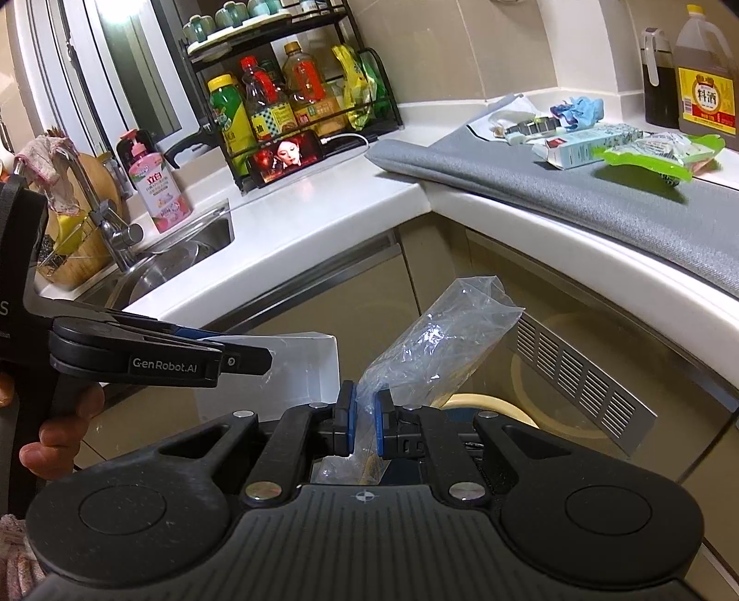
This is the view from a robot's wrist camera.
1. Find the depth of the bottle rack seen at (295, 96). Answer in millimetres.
659 millimetres
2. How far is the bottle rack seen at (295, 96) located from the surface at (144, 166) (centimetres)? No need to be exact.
39 centimetres
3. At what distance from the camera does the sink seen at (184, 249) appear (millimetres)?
590 millimetres
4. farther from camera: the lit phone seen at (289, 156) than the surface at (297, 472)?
yes
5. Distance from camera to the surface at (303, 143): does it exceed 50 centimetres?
yes
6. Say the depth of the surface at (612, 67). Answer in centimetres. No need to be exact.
39 centimetres
